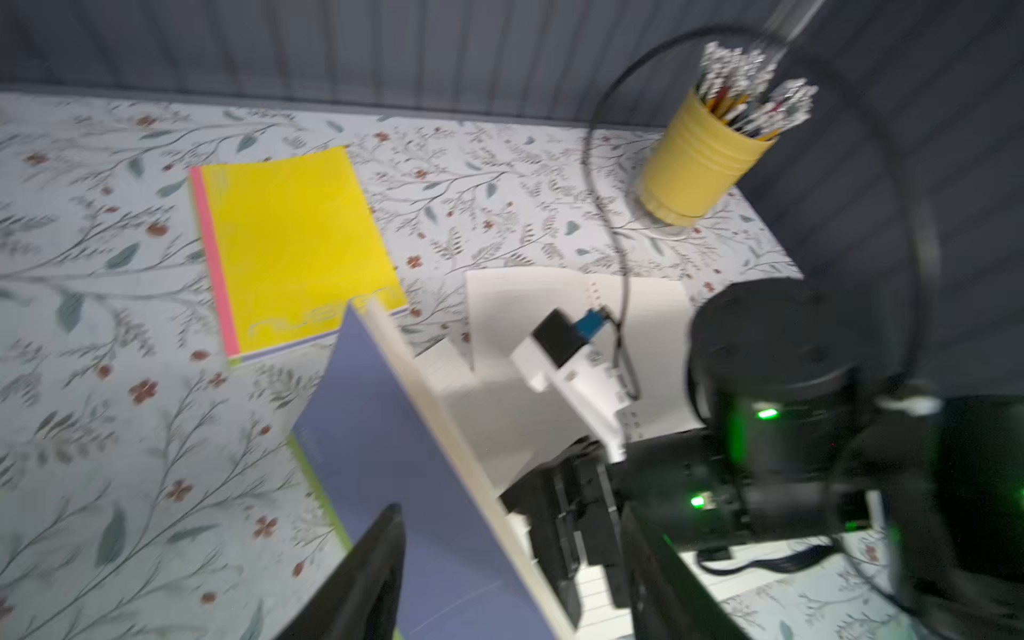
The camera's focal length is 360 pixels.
**the yellow pencil cup, width
Round it. Tell me briefly.**
About 0.10 meters, judging by the image.

**The top yellow notebook vs the yellow pencil cup, which is nearer the lens? Tell me briefly.**
It's the top yellow notebook.

**Give me the direct distance from the yellow pencil cup at pixel (702, 156) to the top yellow notebook at pixel (296, 254). Round it. Tell me briefly.**
0.46 meters

